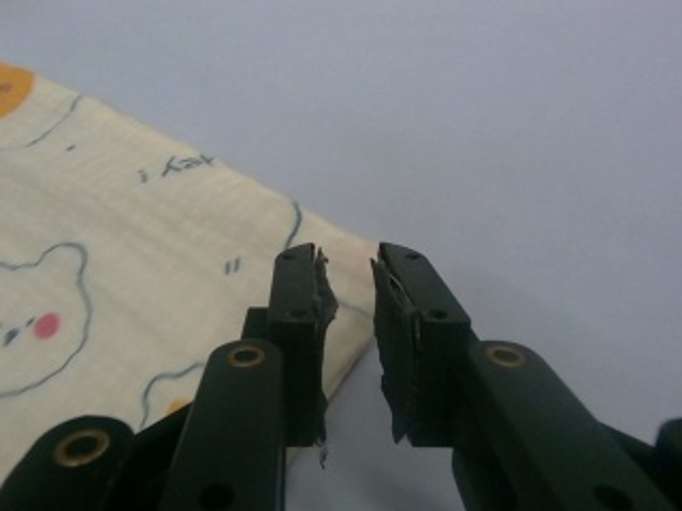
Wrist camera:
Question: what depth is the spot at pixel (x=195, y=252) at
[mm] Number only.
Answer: 136

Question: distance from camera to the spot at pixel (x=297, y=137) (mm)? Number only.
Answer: 169

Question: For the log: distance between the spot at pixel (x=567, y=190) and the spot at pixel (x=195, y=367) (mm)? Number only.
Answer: 122

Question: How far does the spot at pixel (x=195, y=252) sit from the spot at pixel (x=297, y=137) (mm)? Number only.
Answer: 60

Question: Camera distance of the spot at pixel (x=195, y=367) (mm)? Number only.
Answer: 107

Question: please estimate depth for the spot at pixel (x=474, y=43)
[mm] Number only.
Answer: 190

